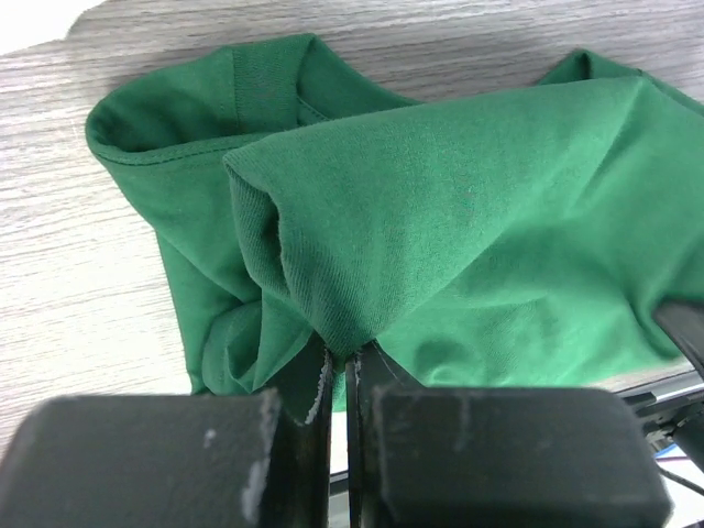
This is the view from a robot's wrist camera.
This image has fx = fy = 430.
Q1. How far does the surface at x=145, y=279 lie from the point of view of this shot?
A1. 20.3 centimeters.

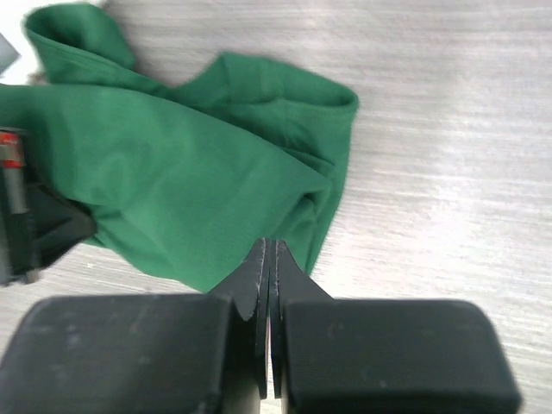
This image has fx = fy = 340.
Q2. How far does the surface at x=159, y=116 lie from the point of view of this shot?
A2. 22.3 centimeters.

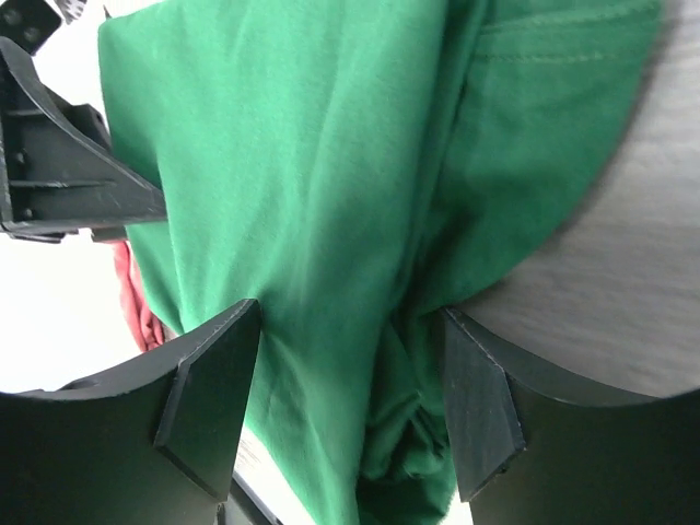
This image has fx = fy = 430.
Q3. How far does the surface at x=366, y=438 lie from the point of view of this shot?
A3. 14.3 centimeters.

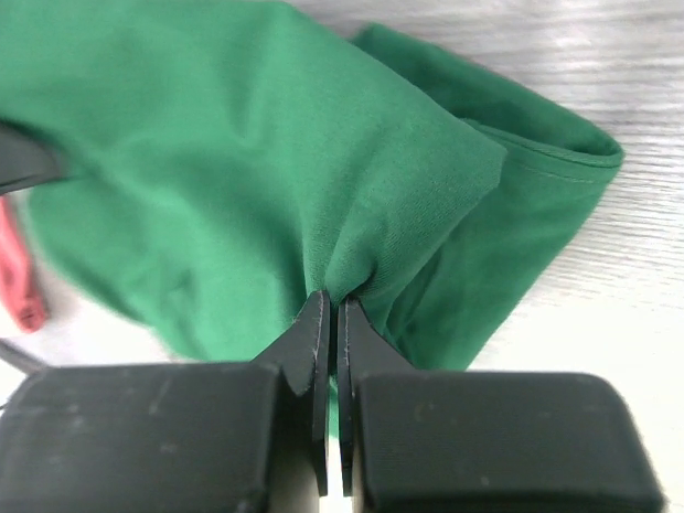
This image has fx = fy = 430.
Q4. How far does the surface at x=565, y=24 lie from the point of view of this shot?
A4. 14.9 centimeters.

